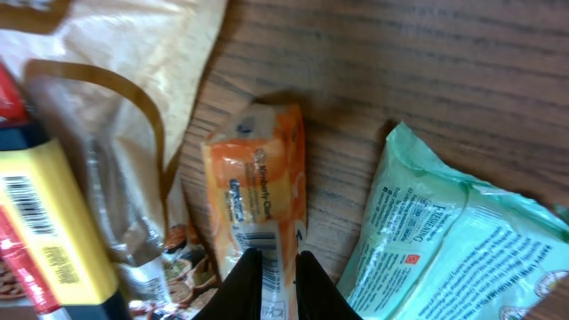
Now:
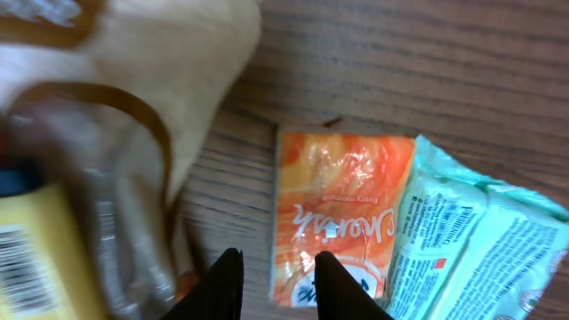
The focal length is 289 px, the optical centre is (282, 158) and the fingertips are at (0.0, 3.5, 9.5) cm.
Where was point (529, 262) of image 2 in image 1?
[514, 277]
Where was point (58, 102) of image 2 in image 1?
[47, 78]
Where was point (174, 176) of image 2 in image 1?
[168, 141]
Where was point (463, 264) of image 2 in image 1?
[437, 264]
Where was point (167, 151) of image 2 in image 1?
[156, 120]
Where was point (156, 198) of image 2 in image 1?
[151, 160]
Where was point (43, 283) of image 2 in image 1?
[47, 216]
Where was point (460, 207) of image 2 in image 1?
[431, 205]
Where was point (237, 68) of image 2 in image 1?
[209, 45]
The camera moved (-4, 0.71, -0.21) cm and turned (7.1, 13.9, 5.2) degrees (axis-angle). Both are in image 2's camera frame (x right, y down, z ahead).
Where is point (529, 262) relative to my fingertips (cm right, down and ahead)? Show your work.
Match in image 1: (514, 277)
Lens distortion: small
With the camera's turn undone = (514, 277) rotated by (-7.1, -13.9, -5.2) degrees = (434, 283)
Parallax in x = 434 - 529 = -95 px
Pixels from centre = 434 - 282 = 152 px
Depth = (focal length * move right - pixels from centre * move ahead) / parallax = (289 * (-4) - 152 * (-0.21)) / (-95) = (-1156 - (-31.92)) / (-95) = -1124.08 / (-95) = 11.8 cm
Right of the camera = (x - centre x) * depth / focal length = (529 - 282) * 11.8 / 289 = 10.1 cm
Down from the camera = (y - centre y) * depth / focal length = (262 - 158) * 11.8 / 289 = 4.2 cm
From the fingertips = (right, down, depth) - fingertips = (10.1, 4.2, 11.8) - (0.0, 3.5, 9.5) = (10.1, 0.7, 2.3) cm
If I closed now, would that point be between the fingertips? no
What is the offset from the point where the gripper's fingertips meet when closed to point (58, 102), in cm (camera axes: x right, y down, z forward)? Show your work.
Match in image 1: (47, 78)
Lens distortion: small
With the camera's turn undone = (47, 78) rotated by (-7.1, -13.9, -5.2) degrees = (-99, 129)
Parallax in x = -99 - 58 = -157 px
Pixels from centre = -99 - 282 = -381 px
Depth = (focal length * move right - pixels from centre * move ahead) / parallax = (289 * (-4) - (-381) * (-0.21)) / (-157) = (-1156 - 80.01) / (-157) = -1236.01 / (-157) = 7.9 cm
Right of the camera = (x - centre x) * depth / focal length = (58 - 282) * 7.9 / 289 = -6.1 cm
Down from the camera = (y - centre y) * depth / focal length = (102 - 158) * 7.9 / 289 = -1.5 cm
From the fingertips = (right, down, depth) - fingertips = (-6.1, -1.5, 7.9) - (0.0, 3.5, 9.5) = (-6.1, -5.0, -1.6) cm
If I closed now, would that point be between the fingertips? no
